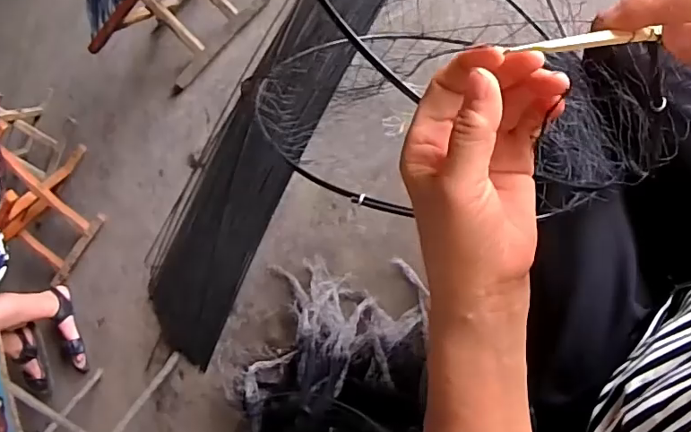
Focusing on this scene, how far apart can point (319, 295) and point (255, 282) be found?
6.77 inches

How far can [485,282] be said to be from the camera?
0.892 ft

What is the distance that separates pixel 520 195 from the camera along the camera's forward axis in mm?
291

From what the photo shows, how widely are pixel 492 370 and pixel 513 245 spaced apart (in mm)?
76

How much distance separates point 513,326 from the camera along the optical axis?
296 mm

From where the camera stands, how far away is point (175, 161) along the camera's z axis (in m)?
1.216

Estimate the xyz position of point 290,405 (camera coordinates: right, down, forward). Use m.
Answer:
(-0.094, 0.287, 0.809)

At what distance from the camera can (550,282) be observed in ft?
1.502

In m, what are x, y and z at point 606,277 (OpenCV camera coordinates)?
(0.215, 0.056, 0.425)

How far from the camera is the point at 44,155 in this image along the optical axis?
1.507 metres

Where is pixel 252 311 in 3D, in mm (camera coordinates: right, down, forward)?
(-186, 188, 1067)

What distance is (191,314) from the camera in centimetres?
111.4

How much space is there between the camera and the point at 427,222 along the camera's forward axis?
10.92 inches

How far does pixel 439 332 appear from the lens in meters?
0.297

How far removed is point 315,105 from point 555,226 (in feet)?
2.060
